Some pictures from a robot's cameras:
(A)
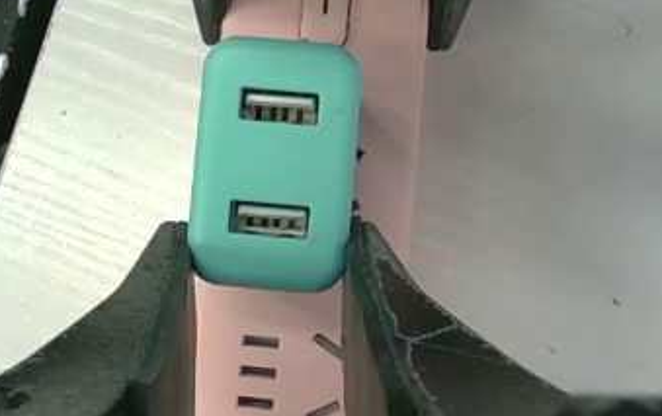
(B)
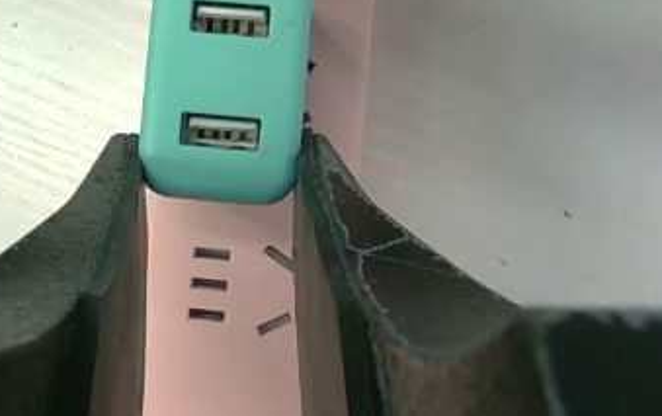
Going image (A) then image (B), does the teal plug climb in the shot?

Yes.

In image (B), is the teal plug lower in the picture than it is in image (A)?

No.

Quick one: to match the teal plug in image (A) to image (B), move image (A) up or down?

Up.

